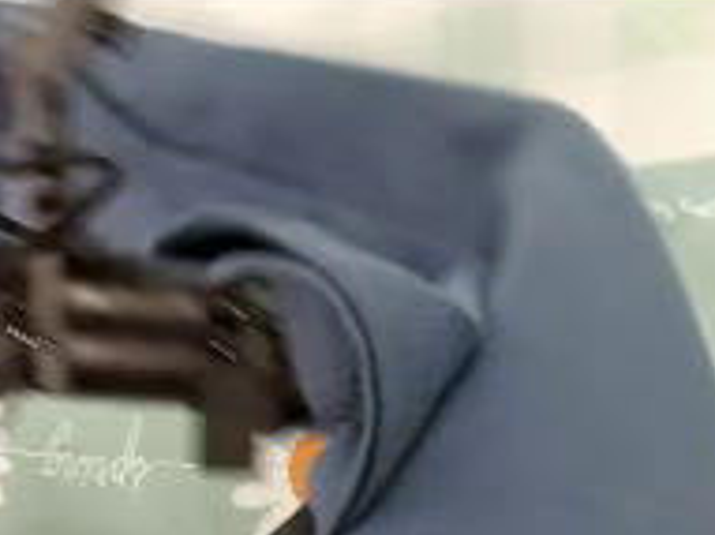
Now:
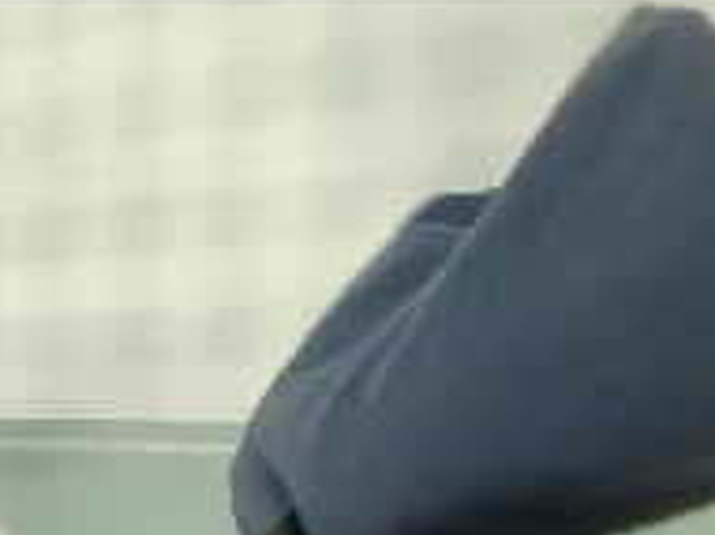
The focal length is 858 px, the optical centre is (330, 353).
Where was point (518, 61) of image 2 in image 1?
out of view
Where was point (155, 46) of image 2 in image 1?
out of view
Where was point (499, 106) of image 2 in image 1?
out of view
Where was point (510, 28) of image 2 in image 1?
out of view
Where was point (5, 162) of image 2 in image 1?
out of view
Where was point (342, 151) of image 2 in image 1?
out of view
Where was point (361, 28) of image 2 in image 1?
out of view
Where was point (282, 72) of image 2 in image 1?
out of view
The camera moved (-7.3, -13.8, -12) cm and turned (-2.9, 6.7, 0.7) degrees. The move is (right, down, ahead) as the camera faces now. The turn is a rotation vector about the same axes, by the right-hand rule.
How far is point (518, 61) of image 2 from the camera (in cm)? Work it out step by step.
Match in image 1: out of view, so can't triangulate
Estimated depth ≈ 49.0 cm
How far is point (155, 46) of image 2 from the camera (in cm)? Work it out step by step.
Match in image 1: out of view, so can't triangulate
Estimated depth ≈ 60.0 cm
